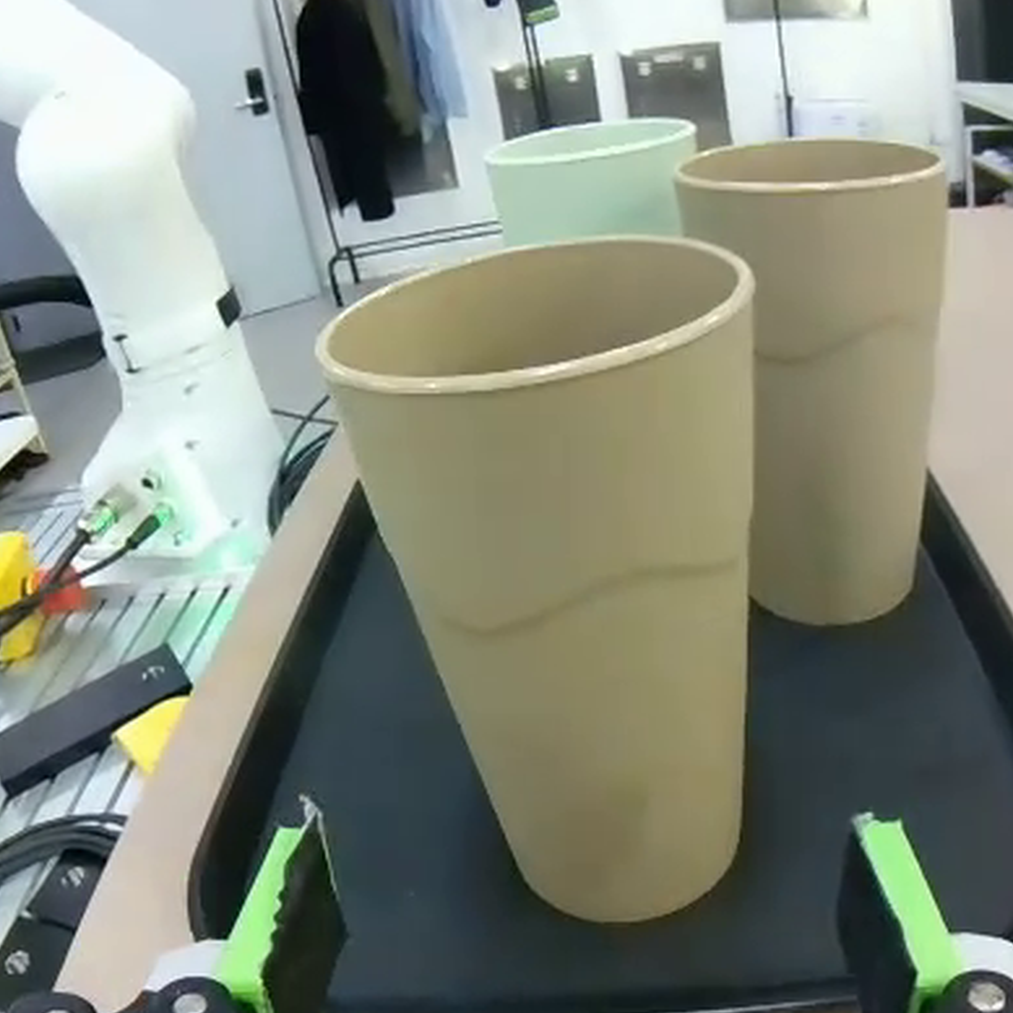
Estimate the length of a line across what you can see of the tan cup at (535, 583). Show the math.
True span ≈ 16.1 cm
Opposite edges: (535, 248), (535, 889)
Apparent span = 889 - 248 = 641 px
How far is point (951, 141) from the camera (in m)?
3.384
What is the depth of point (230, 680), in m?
0.352
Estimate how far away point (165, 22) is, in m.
3.308
